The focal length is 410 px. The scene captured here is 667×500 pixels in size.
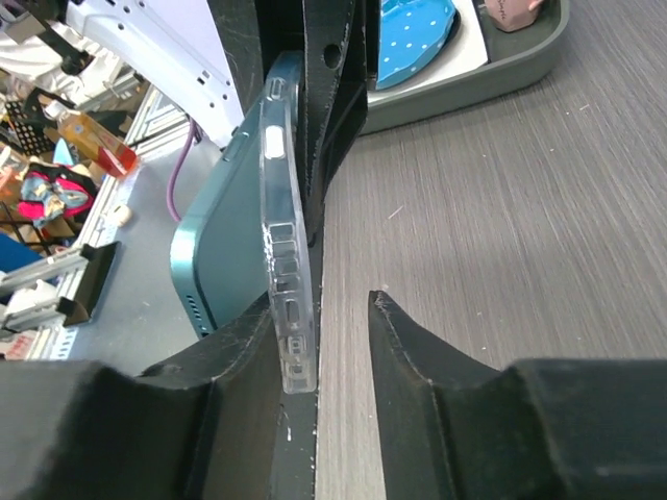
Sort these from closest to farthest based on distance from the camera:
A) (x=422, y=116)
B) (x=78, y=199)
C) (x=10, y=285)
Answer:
(x=422, y=116) → (x=10, y=285) → (x=78, y=199)

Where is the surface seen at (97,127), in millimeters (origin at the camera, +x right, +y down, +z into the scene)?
(-496, -255, 844)

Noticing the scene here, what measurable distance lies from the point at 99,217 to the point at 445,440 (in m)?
0.968

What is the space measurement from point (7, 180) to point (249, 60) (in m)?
3.163

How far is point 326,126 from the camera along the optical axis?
19.6 cm

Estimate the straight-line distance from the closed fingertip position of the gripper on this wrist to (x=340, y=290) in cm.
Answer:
33.5

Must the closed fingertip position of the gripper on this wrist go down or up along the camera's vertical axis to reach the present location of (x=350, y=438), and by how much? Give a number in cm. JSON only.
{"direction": "down", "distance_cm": 16.2}

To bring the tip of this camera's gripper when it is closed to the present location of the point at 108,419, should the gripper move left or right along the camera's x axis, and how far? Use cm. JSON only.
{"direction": "left", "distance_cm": 1.7}

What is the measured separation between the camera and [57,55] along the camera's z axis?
4.328ft

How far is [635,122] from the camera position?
423 mm

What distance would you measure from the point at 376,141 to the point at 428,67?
0.399 ft

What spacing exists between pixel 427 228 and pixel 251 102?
1.065 ft

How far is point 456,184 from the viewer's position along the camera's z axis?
486mm

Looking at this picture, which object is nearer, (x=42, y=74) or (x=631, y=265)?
(x=631, y=265)

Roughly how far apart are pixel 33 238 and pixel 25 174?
401 mm

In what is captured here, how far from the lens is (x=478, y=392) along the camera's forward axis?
0.042 m

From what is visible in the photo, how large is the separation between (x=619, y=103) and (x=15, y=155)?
343.2cm

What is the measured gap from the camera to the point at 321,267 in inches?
20.27

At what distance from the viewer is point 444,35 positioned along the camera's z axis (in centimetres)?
54.9

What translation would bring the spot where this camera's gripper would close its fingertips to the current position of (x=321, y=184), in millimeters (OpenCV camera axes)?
(-4, -51, 57)

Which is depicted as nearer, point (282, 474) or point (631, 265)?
point (631, 265)

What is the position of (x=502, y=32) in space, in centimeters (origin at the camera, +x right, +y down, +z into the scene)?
(24.1, -31.2, 58.1)

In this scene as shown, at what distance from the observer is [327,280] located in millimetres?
500

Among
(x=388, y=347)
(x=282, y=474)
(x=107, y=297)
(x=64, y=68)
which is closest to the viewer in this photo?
(x=388, y=347)

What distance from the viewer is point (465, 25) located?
0.576 metres

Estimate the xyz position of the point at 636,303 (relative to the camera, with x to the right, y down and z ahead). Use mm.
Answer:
(252, 45, 338)

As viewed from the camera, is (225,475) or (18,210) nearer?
(225,475)
